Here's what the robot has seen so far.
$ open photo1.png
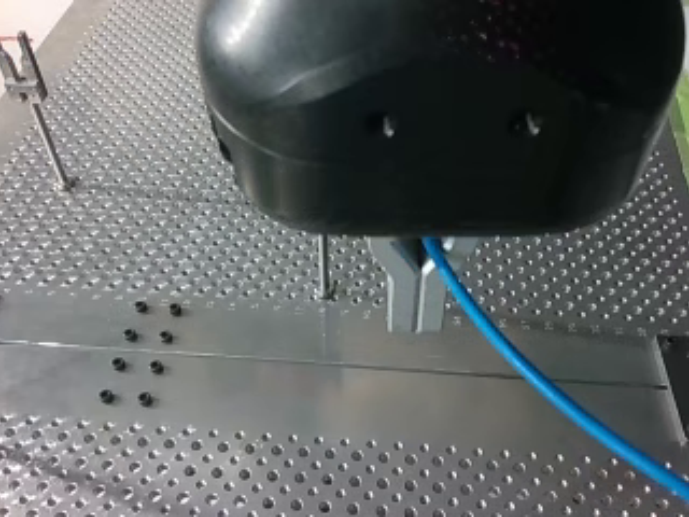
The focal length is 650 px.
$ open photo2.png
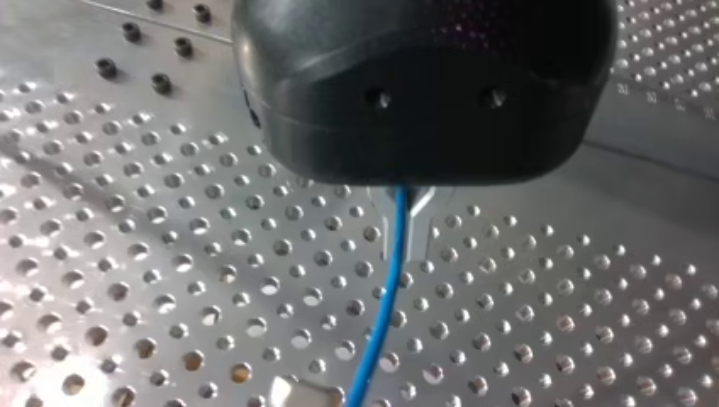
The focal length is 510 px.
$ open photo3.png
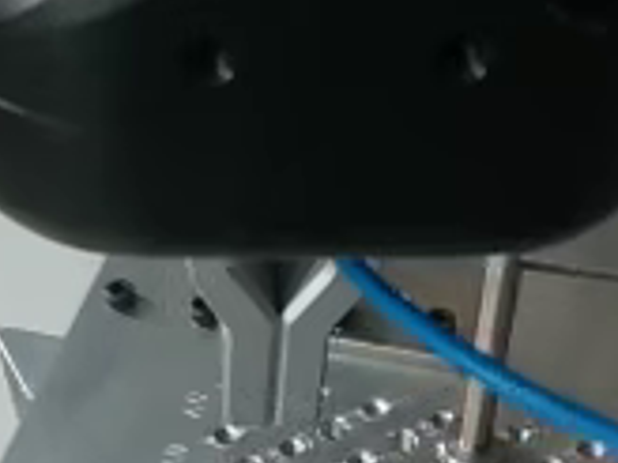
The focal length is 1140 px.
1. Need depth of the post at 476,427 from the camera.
Approximately 31.0 centimeters.
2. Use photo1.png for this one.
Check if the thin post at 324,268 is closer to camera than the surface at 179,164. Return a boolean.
True
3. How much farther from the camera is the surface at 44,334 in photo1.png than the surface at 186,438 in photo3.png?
22.9 centimeters.
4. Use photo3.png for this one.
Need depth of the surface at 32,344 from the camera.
Approximately 37.7 centimeters.
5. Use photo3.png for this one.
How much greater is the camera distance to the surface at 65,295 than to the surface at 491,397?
Approximately 106.2 centimeters.
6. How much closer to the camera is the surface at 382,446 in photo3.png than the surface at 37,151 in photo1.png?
40.0 centimeters.
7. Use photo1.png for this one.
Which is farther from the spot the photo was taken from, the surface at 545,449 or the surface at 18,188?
The surface at 18,188.
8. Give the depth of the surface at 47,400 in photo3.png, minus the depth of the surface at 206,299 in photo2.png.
11.7 centimeters.
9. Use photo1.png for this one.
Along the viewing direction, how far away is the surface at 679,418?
Approximately 49.9 centimeters.
